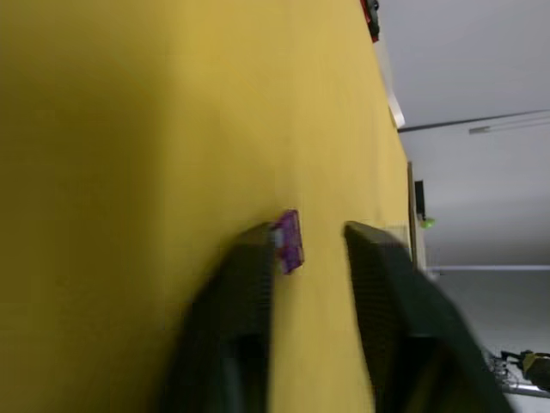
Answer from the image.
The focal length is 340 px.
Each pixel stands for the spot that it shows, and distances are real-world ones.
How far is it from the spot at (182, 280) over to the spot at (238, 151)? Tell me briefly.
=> 0.04 metres or so.
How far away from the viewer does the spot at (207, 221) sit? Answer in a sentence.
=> That's 0.08 metres.
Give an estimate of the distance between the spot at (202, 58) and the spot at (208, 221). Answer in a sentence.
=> The distance is about 0.04 metres.
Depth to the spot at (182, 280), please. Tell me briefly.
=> 0.07 metres.
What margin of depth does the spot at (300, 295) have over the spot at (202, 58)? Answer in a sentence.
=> It's 0.04 metres deeper.
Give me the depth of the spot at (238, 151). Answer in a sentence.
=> The spot at (238, 151) sits about 0.10 metres away.
